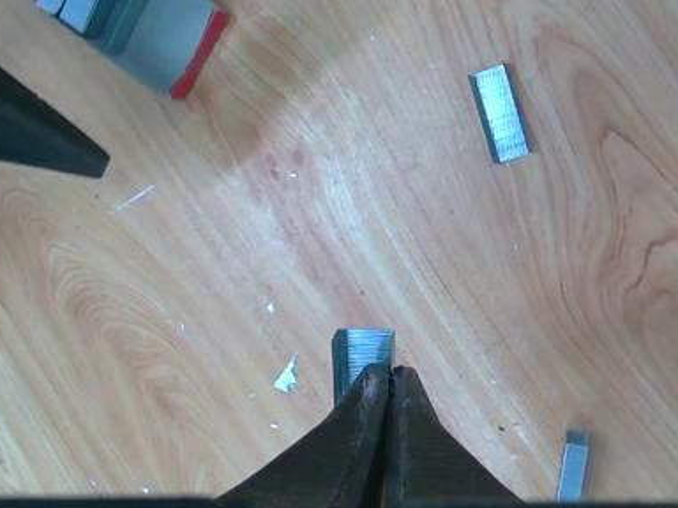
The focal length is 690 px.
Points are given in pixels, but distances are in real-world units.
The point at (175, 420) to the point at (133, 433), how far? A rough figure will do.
2 cm.
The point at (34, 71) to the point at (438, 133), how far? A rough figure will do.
17 cm.
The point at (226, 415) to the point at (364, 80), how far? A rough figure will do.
14 cm.
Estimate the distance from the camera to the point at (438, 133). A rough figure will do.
24 cm.
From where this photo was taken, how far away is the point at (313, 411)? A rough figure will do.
27 cm.
